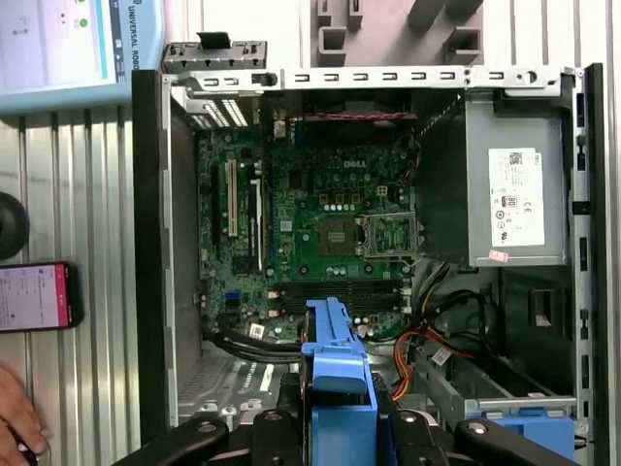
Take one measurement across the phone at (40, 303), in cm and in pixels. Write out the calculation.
True size ≈ 7.9 cm
Edge pixels: (38, 263), (42, 330)
Size in the image = sqrt((42 - 38)^2 + (330 - 263)^2) = 67 px
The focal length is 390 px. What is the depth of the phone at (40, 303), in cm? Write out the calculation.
Depth = focal length * true size / size in the image = 390 * 7.9 / 67 = 46.0 cm
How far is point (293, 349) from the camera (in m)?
0.37
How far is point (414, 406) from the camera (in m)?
0.39
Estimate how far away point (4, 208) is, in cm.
44.9
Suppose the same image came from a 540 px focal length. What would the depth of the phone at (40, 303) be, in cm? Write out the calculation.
Depth = focal length * true size / size in the image = 540 * 7.9 / 67 = 63.7 cm
